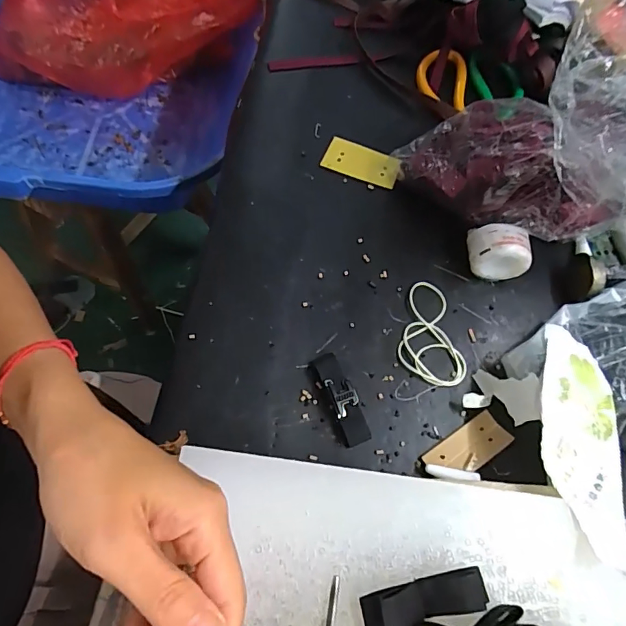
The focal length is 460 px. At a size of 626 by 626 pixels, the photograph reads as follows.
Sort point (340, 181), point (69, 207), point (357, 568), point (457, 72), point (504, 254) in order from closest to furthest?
point (357, 568), point (504, 254), point (340, 181), point (457, 72), point (69, 207)

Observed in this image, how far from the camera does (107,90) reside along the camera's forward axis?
0.758m

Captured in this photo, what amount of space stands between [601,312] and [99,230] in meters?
0.762

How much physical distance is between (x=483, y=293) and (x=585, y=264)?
0.268 ft

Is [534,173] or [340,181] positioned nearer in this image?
[534,173]

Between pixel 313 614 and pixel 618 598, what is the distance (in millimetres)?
169

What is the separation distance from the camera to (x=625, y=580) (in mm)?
258

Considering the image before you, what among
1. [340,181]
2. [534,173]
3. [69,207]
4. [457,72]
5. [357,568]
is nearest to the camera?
[357,568]

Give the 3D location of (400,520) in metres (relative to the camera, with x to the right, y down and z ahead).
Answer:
(0.049, 0.117, 0.257)

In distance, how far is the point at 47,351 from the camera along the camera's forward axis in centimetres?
23.0

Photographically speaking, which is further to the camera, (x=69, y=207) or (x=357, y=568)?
(x=69, y=207)

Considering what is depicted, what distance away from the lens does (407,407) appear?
1.086 feet

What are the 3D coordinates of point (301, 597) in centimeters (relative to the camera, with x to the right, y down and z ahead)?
(-0.6, 14.9, 23.8)

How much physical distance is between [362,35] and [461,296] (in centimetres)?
30.3

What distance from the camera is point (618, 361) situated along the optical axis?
0.313m

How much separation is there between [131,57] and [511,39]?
55.5 cm

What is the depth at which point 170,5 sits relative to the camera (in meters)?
0.669

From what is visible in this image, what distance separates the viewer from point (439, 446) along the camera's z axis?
31.8 cm

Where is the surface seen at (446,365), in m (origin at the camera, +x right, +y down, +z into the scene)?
(0.101, 0.039, 0.345)

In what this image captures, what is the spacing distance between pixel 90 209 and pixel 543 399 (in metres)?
0.732

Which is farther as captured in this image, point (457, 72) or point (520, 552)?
point (457, 72)

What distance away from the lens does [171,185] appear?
510 millimetres

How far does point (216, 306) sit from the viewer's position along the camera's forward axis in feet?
1.125
